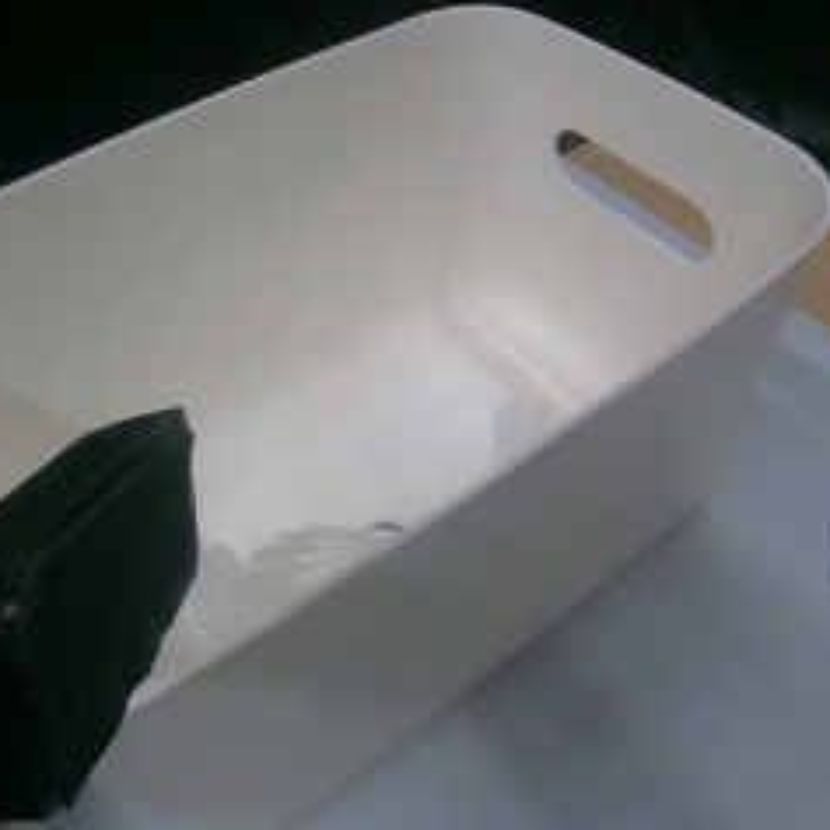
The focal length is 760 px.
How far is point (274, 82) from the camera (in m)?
0.274
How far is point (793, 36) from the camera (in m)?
1.305
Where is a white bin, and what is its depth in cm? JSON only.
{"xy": [453, 344], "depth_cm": 38.1}
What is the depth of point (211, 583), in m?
0.302
